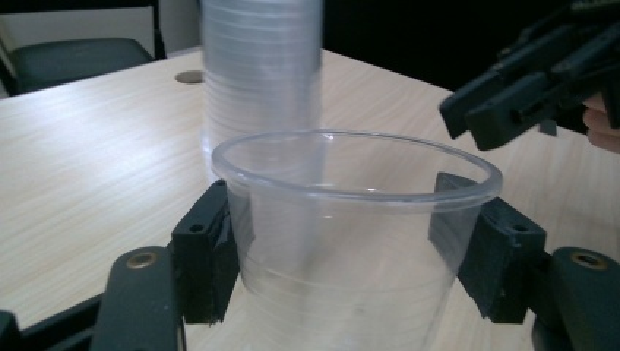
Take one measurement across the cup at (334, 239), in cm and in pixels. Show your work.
Actual size ≈ 5.3 cm
Endpoints: (236, 239), (468, 239)
Apparent size = 468 − 236 = 232 px
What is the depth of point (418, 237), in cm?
6.3
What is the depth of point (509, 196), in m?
0.297
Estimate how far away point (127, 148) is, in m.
0.306
